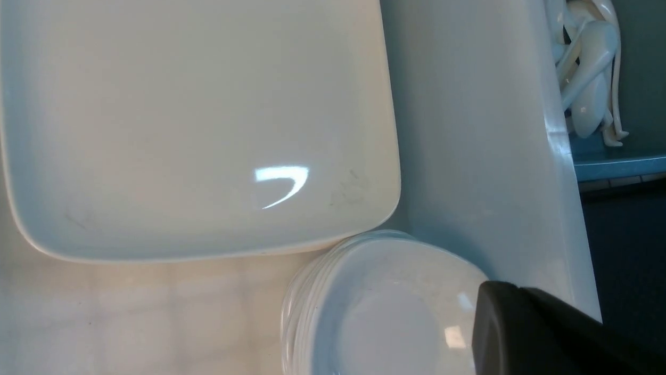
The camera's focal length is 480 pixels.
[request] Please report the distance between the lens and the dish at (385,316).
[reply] About 12.0 inches.
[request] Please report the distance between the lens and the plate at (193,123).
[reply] About 12.3 inches.
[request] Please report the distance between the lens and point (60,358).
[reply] About 11.6 inches.
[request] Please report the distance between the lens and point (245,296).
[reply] About 13.3 inches.
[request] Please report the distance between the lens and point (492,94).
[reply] About 12.0 inches.
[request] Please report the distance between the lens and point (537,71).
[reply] About 11.0 inches.
